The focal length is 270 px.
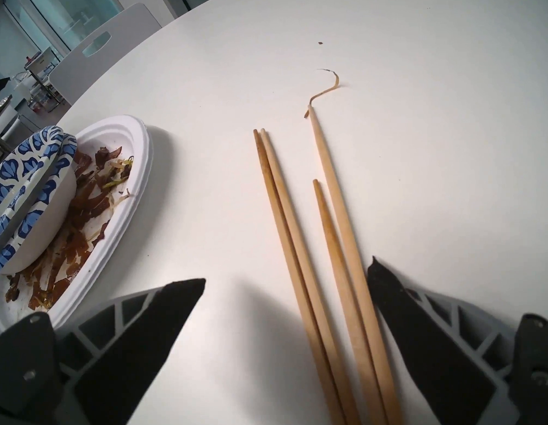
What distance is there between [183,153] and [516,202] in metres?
0.24

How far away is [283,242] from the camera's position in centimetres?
14.6

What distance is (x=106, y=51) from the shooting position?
87.7 cm

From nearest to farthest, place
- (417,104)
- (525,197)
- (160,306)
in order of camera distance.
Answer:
1. (160,306)
2. (525,197)
3. (417,104)

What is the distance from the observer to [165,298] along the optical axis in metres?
0.09

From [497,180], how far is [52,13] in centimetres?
443.8

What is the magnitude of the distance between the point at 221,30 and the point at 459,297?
18.24 inches

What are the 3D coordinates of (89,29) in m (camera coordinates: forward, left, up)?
(2.497, 2.066, 2.023)

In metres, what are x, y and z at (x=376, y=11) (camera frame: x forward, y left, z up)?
(0.258, -0.111, 0.221)

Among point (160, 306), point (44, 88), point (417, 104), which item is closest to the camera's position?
point (160, 306)

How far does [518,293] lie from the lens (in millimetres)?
93

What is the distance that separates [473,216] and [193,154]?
0.21 metres

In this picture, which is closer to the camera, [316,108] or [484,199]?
[484,199]

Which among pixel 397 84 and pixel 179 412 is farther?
pixel 397 84

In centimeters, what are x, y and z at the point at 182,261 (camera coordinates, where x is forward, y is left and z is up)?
(17.0, 5.9, -3.1)

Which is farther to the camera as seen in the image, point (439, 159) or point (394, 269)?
point (439, 159)

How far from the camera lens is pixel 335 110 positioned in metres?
0.19

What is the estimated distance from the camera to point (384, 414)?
0.09 m

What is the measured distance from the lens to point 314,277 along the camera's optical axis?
13.1 cm

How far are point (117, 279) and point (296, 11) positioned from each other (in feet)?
1.25

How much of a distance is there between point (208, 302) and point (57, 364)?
9.8 centimetres

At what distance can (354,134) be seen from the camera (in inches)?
6.82

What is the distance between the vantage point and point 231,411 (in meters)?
0.11
